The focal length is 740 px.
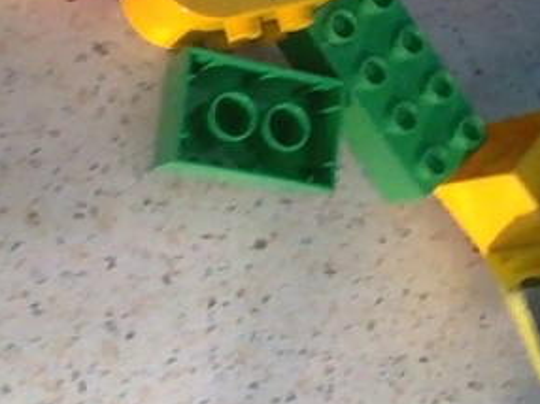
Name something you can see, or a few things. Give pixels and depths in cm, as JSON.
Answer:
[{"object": "loose legos", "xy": [261, 114], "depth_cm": 20.5}]

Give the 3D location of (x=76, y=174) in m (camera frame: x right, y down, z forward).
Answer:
(-0.054, -0.008, 0.200)

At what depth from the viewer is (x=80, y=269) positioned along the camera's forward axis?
200 millimetres

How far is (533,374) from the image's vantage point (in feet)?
0.862

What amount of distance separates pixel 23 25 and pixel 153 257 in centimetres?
7.5

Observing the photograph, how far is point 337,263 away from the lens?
23.4cm

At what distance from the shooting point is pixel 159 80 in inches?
8.36

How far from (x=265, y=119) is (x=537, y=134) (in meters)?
0.078

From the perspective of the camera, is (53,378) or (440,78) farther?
(440,78)

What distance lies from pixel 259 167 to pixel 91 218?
4.9cm

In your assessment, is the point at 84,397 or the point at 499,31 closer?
the point at 84,397

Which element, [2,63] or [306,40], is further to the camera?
[306,40]

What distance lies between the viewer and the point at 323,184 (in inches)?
8.19

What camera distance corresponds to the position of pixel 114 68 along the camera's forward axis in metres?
0.206

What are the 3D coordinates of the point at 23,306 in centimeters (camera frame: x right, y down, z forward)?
(-6.7, 2.9, 19.3)

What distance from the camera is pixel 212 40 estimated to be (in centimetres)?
20.2

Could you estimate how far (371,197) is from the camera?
0.240 metres

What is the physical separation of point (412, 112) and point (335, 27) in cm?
3.3
